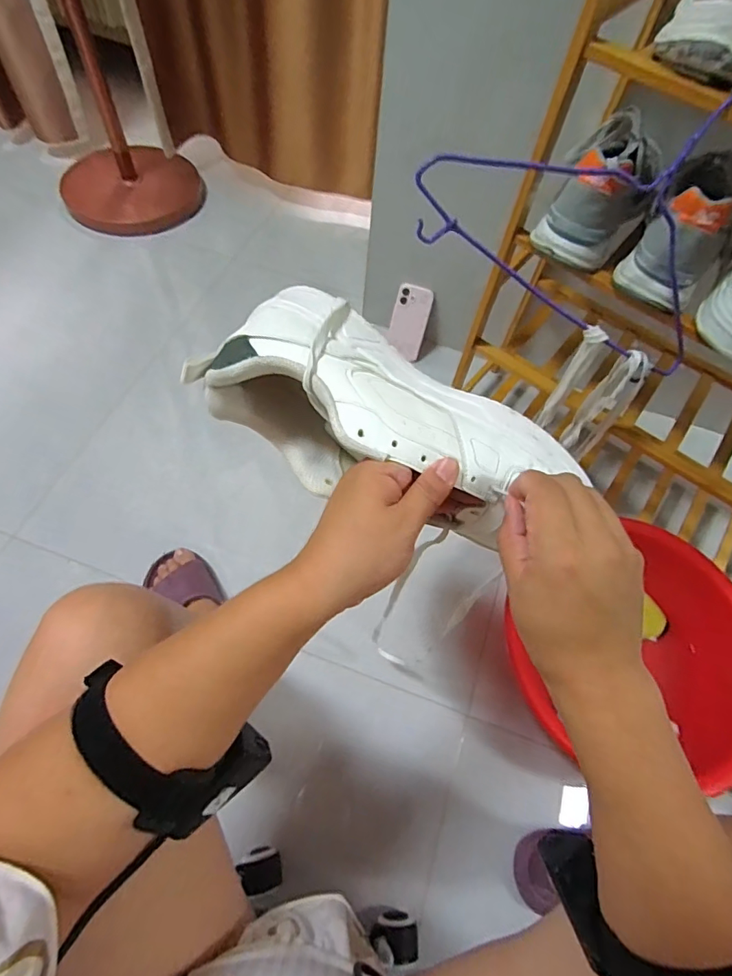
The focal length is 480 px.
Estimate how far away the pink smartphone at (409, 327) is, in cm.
103.7
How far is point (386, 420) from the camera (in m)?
0.30
